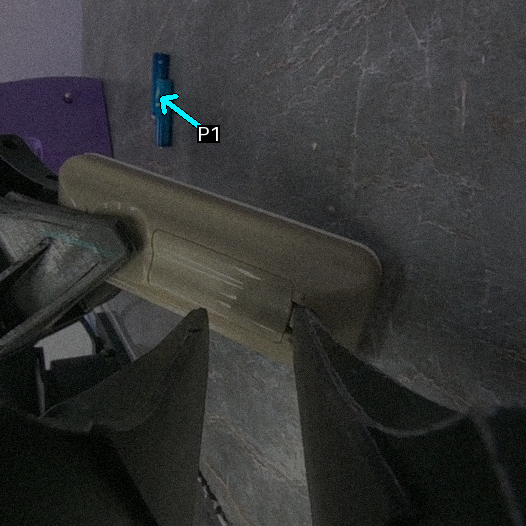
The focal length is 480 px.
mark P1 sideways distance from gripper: Left by 5.8cm.
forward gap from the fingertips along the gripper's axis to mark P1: 19.8cm.
